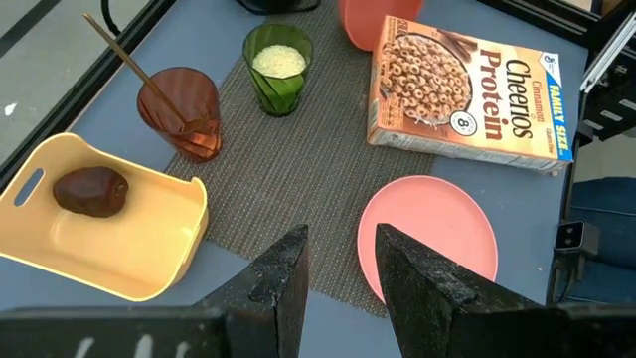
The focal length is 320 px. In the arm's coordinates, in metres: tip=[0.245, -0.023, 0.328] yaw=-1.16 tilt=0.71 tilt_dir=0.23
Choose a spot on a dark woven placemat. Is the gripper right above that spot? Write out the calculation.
Dark woven placemat: at (296, 172)
Spot straight below the gripper: (290, 283)
Offset right in the picture ~ 0.004 m
Offset up in the picture ~ 0.154 m
Picture right, in the arm's axes = (cos(yaw), sin(yaw)) = (cos(-1.16), sin(-1.16)) = (0.399, -0.917)
Picture up, in the arm's axes = (-sin(yaw), cos(yaw)) = (0.917, 0.399)
Move = offset right * picture right + offset up * picture up = 0.004 * (0.399, -0.917) + 0.154 * (0.917, 0.399) = (0.143, 0.058) m
Goal = tip + move = (0.245, -0.023) + (0.143, 0.058) = (0.388, 0.035) m
Distance to move = sqrt(0.143**2 + 0.058**2) = 0.154 m
Lined up (within 0.02 m)? 0.154 >= 0.02, so no
